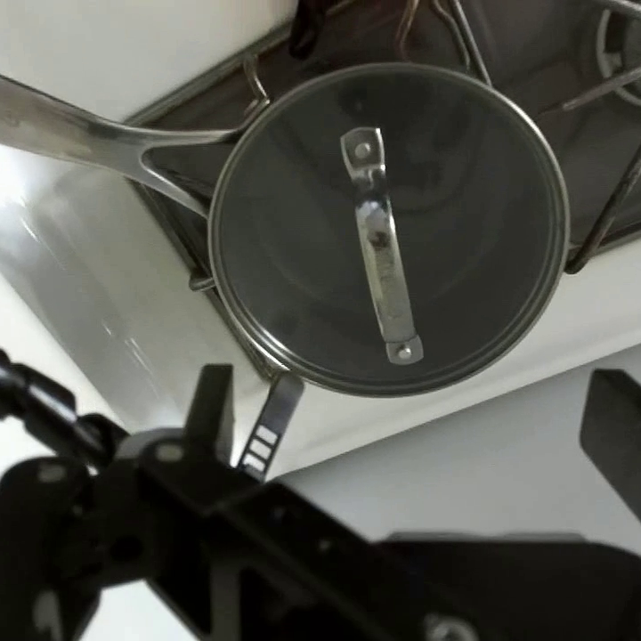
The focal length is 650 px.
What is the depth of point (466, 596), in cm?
8.0
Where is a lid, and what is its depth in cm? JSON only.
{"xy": [469, 174], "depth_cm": 30.5}
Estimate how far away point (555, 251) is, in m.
0.306
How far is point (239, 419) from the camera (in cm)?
53.1
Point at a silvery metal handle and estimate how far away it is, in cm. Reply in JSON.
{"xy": [362, 143], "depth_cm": 28.1}
